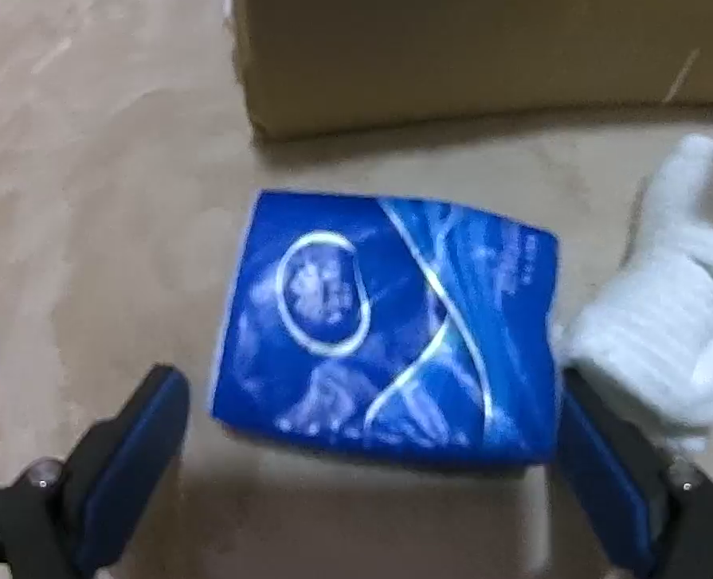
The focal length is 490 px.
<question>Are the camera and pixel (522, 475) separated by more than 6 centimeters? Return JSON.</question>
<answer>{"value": true}</answer>
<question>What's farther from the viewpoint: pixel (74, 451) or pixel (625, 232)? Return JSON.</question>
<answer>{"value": "pixel (625, 232)"}</answer>
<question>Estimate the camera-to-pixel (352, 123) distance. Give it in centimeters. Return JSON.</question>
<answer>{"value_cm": 13.5}</answer>
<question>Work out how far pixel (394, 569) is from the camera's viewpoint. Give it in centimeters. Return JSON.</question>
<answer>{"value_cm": 9.7}</answer>
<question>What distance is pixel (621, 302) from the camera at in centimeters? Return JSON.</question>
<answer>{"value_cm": 9.7}</answer>
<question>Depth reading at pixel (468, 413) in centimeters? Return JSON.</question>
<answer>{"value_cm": 9.4}</answer>
